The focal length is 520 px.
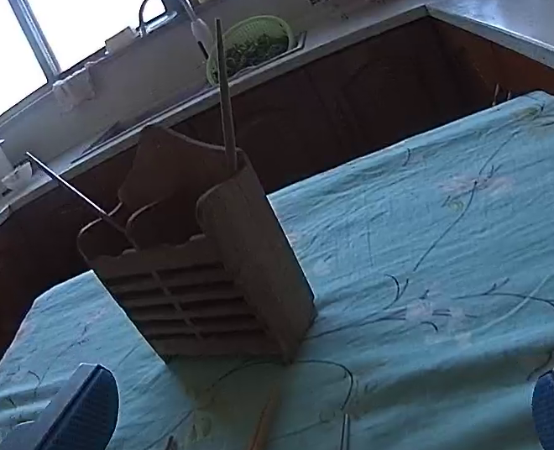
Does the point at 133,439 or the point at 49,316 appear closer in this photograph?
the point at 133,439

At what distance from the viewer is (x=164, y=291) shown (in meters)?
0.38

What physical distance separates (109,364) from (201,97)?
1.02m

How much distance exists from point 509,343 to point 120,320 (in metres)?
0.42

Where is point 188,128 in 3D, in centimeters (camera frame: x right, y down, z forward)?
(-24.8, -26.6, 140.9)

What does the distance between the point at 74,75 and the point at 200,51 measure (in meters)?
0.54

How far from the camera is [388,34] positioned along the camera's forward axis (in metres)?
1.25

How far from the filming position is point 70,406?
9.2cm

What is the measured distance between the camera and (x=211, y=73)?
161.0cm

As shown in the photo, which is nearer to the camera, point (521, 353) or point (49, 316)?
point (521, 353)

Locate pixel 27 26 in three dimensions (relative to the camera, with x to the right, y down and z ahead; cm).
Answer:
(-112.6, -87.0, 198.8)

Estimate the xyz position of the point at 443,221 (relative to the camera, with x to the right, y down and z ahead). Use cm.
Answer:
(14.3, -0.3, 43.0)

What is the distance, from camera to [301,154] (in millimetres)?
1423

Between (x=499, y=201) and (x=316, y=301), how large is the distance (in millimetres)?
180

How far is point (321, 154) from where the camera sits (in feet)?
4.66

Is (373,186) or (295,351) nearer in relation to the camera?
(295,351)

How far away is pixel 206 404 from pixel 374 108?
1119 millimetres

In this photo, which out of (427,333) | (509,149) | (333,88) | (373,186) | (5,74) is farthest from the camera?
(5,74)

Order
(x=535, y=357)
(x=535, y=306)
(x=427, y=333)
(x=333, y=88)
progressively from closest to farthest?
1. (x=535, y=357)
2. (x=535, y=306)
3. (x=427, y=333)
4. (x=333, y=88)

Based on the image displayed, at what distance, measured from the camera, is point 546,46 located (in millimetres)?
542

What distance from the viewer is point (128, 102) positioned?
1929 millimetres

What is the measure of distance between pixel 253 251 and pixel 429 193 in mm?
213

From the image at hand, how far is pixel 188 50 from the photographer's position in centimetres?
182.2
